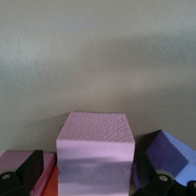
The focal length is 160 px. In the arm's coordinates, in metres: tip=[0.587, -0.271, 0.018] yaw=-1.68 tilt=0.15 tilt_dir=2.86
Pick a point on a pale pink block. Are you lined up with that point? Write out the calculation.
Pale pink block: at (95, 157)
Going straight down, the gripper lands at: (90, 159)
Offset right in the image ~ 0.008 m
Offset up in the image ~ 0.028 m
Image right, in the arm's axes = (cos(yaw), sin(yaw)) = (cos(-1.68), sin(-1.68)) = (-0.109, -0.994)
Image up, in the arm's axes = (-sin(yaw), cos(yaw)) = (0.994, -0.109)
Move = offset right * image right + offset up * image up = 0.008 * (-0.109, -0.994) + 0.028 * (0.994, -0.109) = (0.027, -0.011) m
Goal = tip + move = (0.587, -0.271) + (0.027, -0.011) = (0.614, -0.282) m
Distance to move = sqrt(0.027**2 + (-0.011)**2) = 0.029 m
Lined up (within 0.02 m)? 0.029 >= 0.02, so no
